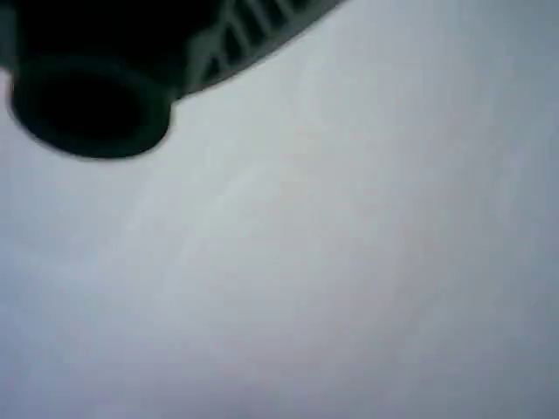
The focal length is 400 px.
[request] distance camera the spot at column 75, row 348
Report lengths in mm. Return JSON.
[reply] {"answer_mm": 254}
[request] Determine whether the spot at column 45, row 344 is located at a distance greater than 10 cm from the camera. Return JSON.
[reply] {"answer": true}
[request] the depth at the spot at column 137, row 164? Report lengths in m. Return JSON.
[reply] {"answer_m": 0.251}
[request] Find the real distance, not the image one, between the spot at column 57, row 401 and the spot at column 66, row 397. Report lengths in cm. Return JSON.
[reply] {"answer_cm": 0.7}
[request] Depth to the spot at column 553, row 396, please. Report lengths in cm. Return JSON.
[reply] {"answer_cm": 28.2}
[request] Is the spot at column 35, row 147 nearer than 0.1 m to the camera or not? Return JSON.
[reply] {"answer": false}
